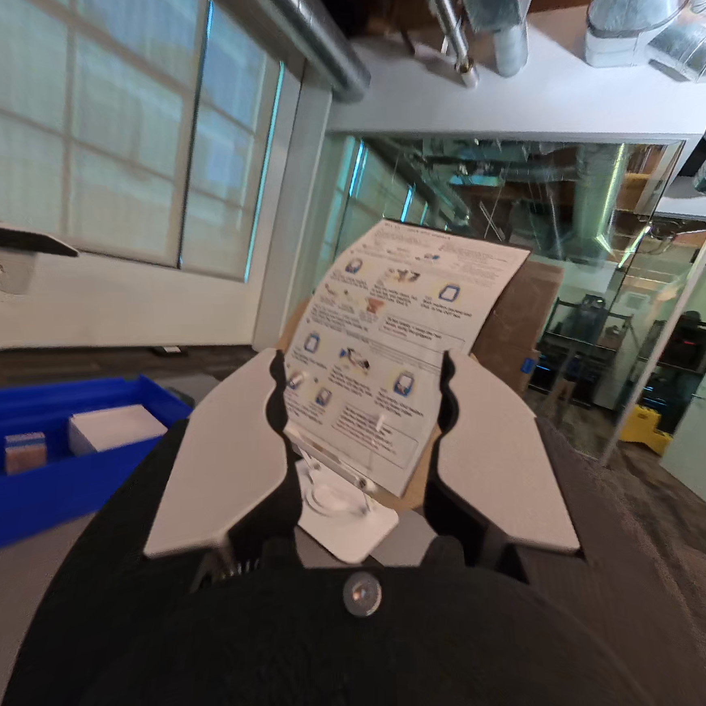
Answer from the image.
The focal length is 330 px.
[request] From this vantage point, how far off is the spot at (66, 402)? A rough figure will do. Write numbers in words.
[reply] Fifty-five centimetres.
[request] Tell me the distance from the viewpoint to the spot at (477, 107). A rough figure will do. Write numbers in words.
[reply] Two hundred fifty-seven centimetres.
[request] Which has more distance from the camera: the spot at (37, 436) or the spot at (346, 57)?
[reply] The spot at (346, 57).
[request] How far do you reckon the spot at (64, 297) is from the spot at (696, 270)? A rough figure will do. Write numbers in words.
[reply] Five hundred thirteen centimetres.
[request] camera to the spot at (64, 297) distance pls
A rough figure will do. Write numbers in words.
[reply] Two hundred forty-eight centimetres.
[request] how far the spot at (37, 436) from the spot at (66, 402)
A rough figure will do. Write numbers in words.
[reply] Seven centimetres.
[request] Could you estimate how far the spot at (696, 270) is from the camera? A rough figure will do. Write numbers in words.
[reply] Two hundred seventy-eight centimetres.
